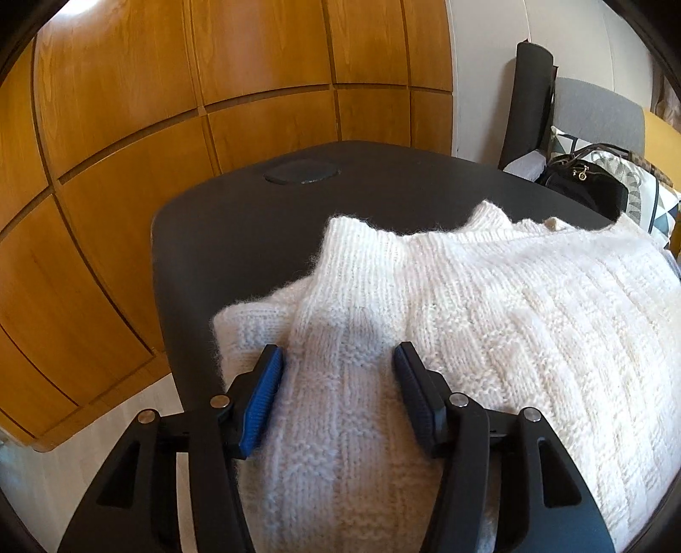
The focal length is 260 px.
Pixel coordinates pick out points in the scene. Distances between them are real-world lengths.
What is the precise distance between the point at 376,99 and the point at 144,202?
0.749 meters

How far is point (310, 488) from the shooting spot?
5.6 cm

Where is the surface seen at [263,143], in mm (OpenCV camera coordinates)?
(-174, -345, 556)

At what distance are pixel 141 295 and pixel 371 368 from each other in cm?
66.2

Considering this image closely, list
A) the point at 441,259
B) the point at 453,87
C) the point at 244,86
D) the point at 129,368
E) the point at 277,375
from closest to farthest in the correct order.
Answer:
1. the point at 277,375
2. the point at 441,259
3. the point at 244,86
4. the point at 129,368
5. the point at 453,87

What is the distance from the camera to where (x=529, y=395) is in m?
0.070

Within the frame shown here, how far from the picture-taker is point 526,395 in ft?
0.232

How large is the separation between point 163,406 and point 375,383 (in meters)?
0.815

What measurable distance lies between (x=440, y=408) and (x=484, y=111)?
4.407 ft

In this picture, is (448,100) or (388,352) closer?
(388,352)

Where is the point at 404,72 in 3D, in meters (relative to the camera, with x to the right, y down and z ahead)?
(0.254, -0.789, 0.711)

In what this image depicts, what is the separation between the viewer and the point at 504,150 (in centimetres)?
75.0

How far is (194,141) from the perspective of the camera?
0.450 m

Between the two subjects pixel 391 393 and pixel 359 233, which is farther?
pixel 359 233

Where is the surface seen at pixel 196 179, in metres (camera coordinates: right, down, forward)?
(-0.313, -0.239, 0.497)

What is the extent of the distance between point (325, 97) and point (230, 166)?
332mm

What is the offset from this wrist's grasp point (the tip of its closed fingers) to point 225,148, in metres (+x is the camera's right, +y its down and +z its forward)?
(-0.248, -0.346, 0.372)

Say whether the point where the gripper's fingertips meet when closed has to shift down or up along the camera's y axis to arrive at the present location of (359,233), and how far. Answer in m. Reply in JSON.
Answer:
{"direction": "up", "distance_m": 0.066}

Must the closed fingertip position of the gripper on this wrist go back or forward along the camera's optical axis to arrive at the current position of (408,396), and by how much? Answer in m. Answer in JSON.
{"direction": "back", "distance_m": 0.051}

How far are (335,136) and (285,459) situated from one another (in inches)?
30.82

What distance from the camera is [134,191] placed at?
41.2cm

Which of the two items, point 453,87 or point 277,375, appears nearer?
point 277,375

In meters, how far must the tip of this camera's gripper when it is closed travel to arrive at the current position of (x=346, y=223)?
0.080

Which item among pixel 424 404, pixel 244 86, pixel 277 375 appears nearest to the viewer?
pixel 424 404

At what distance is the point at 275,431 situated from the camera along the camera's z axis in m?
0.070

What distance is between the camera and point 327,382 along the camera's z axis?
3.40 inches

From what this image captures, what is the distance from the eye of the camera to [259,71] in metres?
0.445
